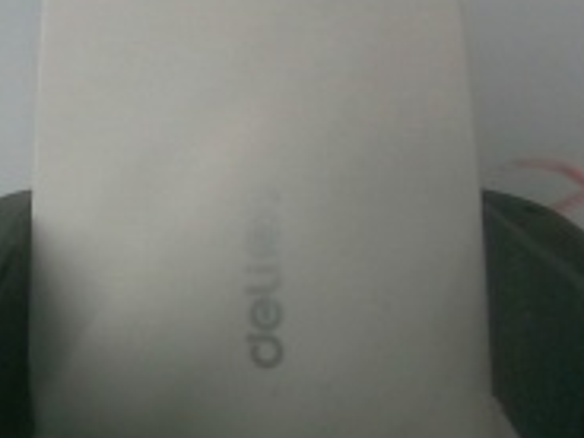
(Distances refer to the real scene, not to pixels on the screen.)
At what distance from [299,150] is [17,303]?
0.042 metres

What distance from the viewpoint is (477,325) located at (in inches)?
3.79

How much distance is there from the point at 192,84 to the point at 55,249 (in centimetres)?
2.9

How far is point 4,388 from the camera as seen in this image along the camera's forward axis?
0.076 m

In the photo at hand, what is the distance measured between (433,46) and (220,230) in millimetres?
41

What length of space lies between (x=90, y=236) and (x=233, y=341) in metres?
0.023

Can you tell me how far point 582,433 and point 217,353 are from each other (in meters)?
0.041

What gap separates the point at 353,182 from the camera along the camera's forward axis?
0.310 ft

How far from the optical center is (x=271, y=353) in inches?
3.50

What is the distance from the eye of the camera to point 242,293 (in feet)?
0.293

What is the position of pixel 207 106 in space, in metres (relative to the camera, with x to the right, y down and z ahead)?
(-0.012, -0.015, 0.092)

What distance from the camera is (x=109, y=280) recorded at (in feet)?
0.284

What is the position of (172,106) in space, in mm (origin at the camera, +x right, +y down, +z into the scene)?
(-16, -15, 92)

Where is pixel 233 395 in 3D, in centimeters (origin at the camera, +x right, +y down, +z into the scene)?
(-0.8, 2.2, 8.7)

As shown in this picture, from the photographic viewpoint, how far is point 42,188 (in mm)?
87

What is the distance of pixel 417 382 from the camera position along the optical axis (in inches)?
3.65

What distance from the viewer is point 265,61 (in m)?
0.095

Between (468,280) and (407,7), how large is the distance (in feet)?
0.130
